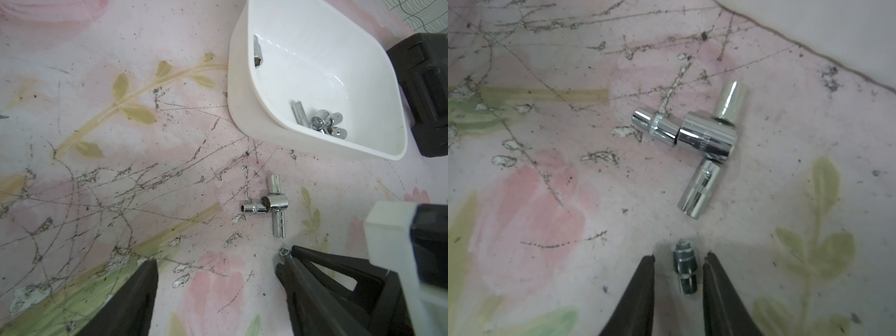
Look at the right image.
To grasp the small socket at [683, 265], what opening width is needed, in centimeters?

1.1 centimeters, roughly.

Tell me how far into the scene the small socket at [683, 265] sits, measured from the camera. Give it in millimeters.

93 millimeters from the camera.

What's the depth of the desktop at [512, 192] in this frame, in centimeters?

Roughly 11.5 centimeters from the viewpoint.

